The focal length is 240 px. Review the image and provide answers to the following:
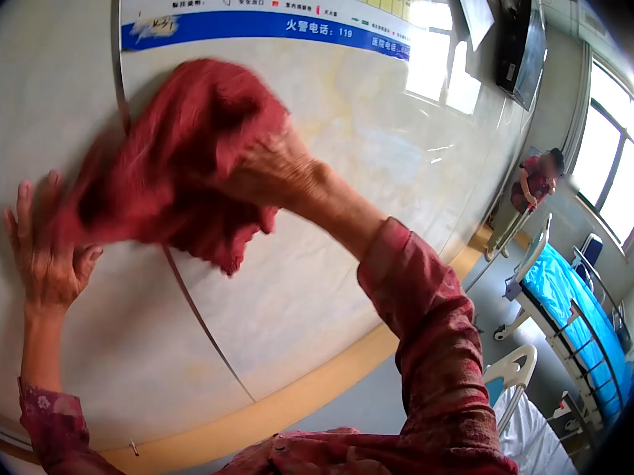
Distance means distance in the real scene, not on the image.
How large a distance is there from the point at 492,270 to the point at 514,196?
642 millimetres

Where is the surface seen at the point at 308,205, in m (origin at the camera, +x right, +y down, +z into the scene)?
(-0.008, -0.030, 0.225)

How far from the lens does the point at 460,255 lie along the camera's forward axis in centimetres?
178.7

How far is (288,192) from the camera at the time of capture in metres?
0.22

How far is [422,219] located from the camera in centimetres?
170.7

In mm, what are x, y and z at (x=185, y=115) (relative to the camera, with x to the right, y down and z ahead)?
(-91, -87, 138)

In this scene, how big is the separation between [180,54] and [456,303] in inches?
13.20

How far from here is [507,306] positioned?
1.42m

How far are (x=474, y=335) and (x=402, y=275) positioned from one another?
0.342ft

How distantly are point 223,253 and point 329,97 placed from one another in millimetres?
224

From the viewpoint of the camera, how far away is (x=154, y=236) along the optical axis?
20.8 centimetres

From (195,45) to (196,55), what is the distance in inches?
0.48

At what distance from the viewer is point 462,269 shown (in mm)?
1680

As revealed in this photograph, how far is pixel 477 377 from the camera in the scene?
0.525ft

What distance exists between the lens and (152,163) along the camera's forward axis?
13.3cm

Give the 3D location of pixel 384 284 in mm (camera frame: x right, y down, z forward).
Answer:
(70, 48, 243)

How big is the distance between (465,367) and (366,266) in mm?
148

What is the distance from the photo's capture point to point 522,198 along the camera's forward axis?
4.826ft
